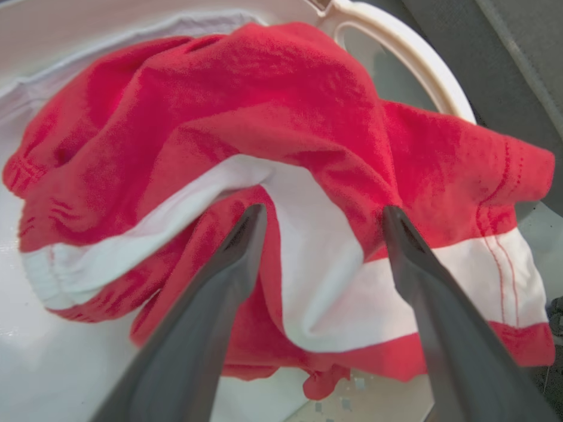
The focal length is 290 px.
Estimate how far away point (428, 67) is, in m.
0.114
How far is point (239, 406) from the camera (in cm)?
16.1
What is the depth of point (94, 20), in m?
0.115
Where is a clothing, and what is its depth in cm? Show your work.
Position in the image: (213, 124)
Opposite edges: (23, 212), (513, 210)
Size in the image = √((513 - 23)² + (212 - 210)²) = 490 px
Physical size ≈ 19.0 cm
Depth = focal length × physical size / size in the image = 290 × 19.0 / 490 = 11.2 cm
